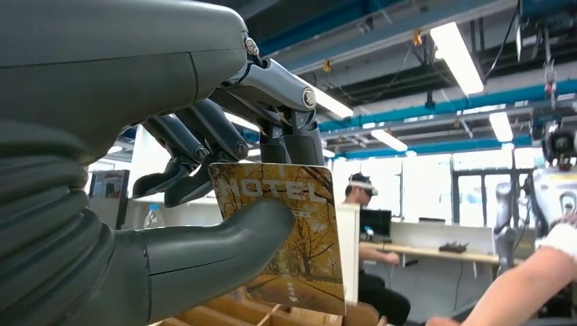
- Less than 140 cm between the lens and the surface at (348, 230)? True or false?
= True
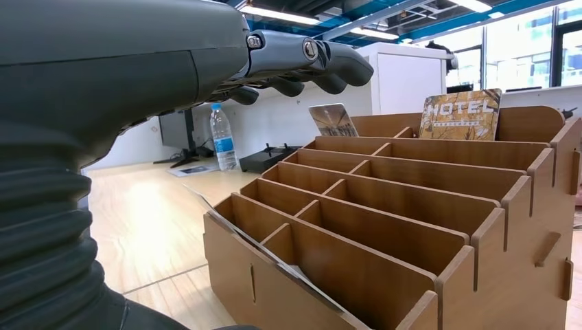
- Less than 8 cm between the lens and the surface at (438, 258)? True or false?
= False
